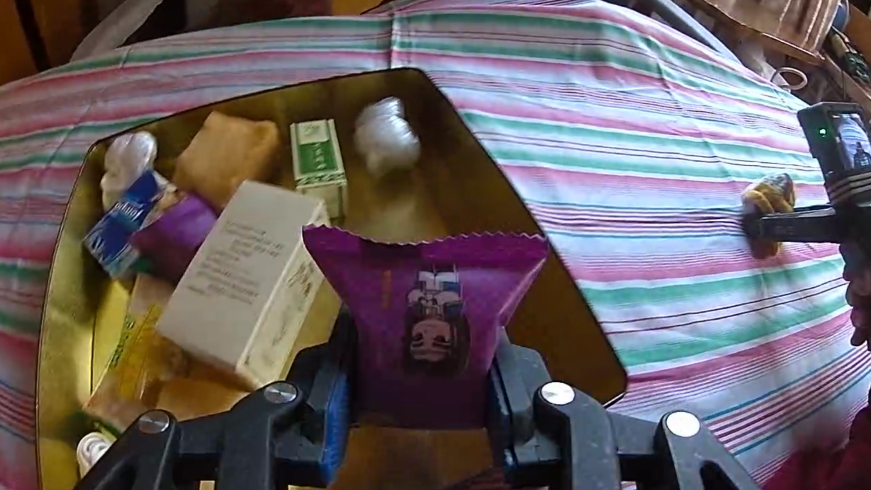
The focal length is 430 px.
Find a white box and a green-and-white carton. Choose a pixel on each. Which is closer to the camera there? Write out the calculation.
White box: at (250, 283), depth ≈ 18.3 cm
Green-and-white carton: at (319, 162), depth ≈ 27.0 cm
Depths: 18.3 < 27.0
Answer: white box
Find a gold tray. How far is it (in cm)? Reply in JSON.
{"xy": [525, 222], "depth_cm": 22.6}
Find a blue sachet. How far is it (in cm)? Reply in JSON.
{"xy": [126, 217], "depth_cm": 23.5}
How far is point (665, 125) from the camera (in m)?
0.415
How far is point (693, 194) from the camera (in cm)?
34.0
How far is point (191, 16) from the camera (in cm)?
87.5
